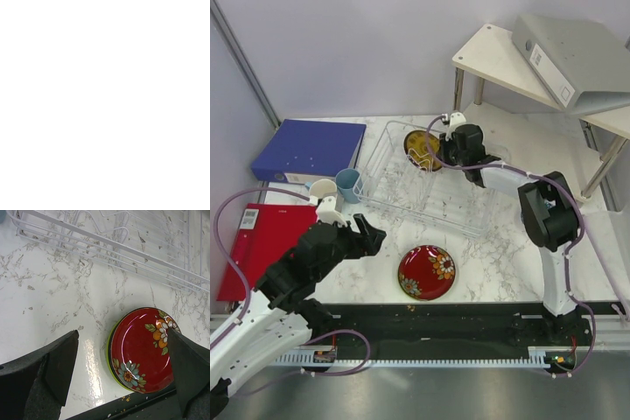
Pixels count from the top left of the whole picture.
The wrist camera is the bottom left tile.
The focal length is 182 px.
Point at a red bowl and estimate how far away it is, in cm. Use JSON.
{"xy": [142, 348], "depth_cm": 34.7}
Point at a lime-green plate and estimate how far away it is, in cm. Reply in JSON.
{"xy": [108, 359], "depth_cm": 31.2}
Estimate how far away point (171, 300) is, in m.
0.43
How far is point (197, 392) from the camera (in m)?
0.09
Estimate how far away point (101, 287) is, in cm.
35.0
